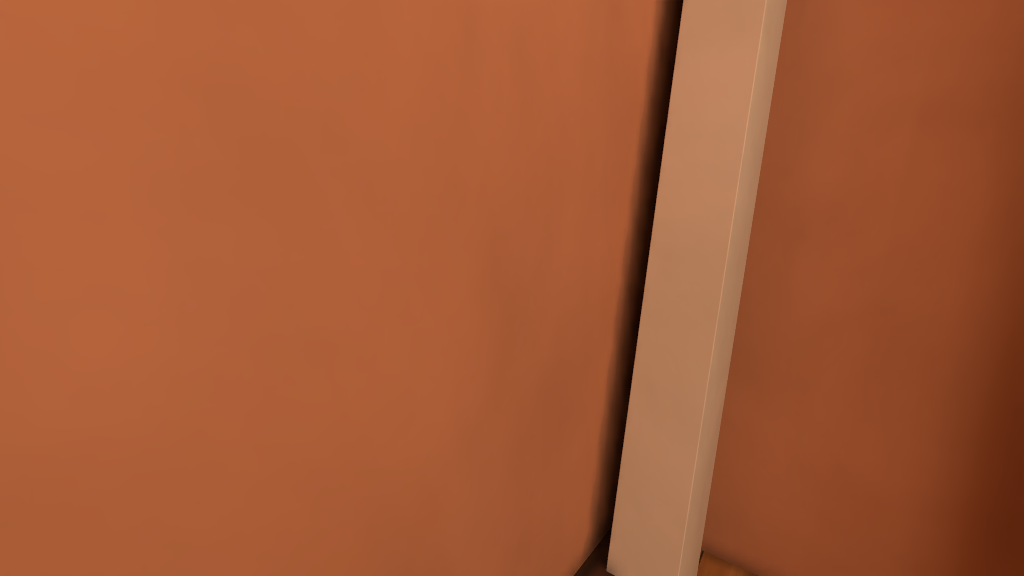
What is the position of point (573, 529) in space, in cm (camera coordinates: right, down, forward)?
(10.4, 40.9, 71.7)

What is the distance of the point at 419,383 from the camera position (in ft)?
1.204

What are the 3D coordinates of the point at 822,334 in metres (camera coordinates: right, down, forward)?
(0.664, 0.099, 0.904)

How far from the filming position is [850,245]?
0.874 m

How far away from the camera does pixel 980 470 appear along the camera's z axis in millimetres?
774

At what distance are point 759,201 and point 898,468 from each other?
0.604 m

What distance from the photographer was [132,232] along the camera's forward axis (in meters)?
0.198

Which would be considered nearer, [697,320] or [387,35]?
[387,35]

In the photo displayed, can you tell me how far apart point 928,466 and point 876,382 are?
0.559 feet

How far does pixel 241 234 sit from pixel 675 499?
728 millimetres

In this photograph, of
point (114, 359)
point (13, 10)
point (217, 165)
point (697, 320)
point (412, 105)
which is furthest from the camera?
point (697, 320)

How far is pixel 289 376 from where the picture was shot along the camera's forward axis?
10.65 inches

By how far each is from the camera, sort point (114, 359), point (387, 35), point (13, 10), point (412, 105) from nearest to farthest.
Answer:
point (13, 10)
point (114, 359)
point (387, 35)
point (412, 105)

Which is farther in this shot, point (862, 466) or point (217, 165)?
point (862, 466)

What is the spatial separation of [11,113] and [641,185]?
0.737 meters

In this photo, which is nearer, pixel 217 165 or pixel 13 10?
pixel 13 10

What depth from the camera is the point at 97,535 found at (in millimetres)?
203

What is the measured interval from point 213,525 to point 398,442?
0.136 m

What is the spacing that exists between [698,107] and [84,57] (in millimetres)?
705

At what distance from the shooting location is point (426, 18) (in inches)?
12.56

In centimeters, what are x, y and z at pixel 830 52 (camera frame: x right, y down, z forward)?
(66.9, -49.5, 88.8)

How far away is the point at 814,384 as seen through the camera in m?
0.913

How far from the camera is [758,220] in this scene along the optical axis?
0.967m
